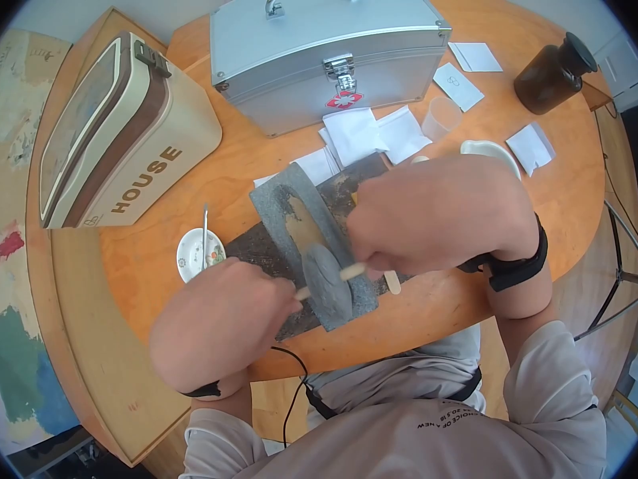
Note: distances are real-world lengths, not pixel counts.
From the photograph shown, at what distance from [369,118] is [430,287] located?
23.9 cm

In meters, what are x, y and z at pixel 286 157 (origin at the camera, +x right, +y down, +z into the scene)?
(-0.045, -0.115, 0.330)

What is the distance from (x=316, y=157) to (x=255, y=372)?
33.9cm

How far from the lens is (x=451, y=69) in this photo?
277 millimetres

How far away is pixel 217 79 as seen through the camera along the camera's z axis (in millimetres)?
176

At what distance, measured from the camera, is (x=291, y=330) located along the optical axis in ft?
0.974

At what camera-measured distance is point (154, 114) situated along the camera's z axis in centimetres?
19.7

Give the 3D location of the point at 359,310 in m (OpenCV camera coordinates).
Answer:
(0.040, 0.069, 0.232)

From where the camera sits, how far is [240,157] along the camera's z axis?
33.9cm

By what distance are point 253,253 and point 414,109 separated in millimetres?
300

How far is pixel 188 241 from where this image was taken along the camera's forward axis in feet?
1.118

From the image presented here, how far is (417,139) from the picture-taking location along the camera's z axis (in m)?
0.285

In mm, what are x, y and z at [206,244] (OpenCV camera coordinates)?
(-168, 7, 340)

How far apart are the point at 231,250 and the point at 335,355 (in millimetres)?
208

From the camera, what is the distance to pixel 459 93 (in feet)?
0.906

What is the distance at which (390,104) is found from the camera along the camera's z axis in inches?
11.62

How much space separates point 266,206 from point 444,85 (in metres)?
0.318
